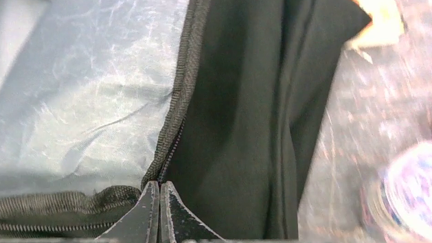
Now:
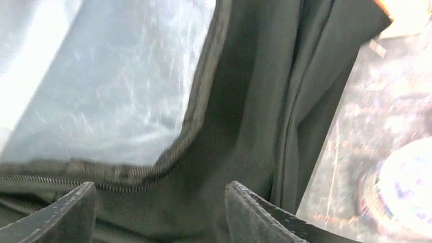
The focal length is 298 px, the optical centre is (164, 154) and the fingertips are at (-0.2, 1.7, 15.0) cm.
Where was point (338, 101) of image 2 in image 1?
[327, 107]
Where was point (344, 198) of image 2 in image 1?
[346, 208]
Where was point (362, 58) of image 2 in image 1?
[348, 65]
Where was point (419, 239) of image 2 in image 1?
out of view
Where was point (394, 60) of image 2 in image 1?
[379, 65]
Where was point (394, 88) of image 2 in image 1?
[384, 93]
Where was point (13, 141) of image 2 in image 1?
out of view
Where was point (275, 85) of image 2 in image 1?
[265, 84]
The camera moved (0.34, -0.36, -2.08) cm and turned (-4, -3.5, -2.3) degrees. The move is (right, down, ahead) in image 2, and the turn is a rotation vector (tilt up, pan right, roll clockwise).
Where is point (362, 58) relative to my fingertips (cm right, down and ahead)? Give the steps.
Same point in image 1: (348, 65)
Lens distortion: small
Corrected for the turn = (348, 65) rotated by (4, 3.5, 2.3) degrees = (383, 46)
Shift in x = 383 − 362 = 21 px
Pixels from centre = 383 − 164 = 219 px
Depth = (focal length × move right − pixels from centre × move ahead) / shift = (298 × 0.34 − 219 × (-2.08)) / 21 = (101.32 − (-455.52)) / 21 = 556.84 / 21 = 26.5 cm
Right of the camera ≈ 17.9 cm
Down from the camera ≈ -8.6 cm
Offset = (right, down, depth) − fingertips = (17.9, -8.6, 26.5) − (-0.2, 1.7, 15.0) = (18.1, -10.3, 11.5) cm
Between the fingers? no
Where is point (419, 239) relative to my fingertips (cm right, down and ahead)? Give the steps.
Same point in image 1: out of view, so can't triangulate
Depth by eye ≈ 20.6 cm
Right of the camera ≈ 17.9 cm
Down from the camera ≈ 6.0 cm
Offset = (right, down, depth) − fingertips = (17.9, 6.0, 20.6) − (-0.2, 1.7, 15.0) = (18.1, 4.3, 5.6) cm
Between the fingers? no
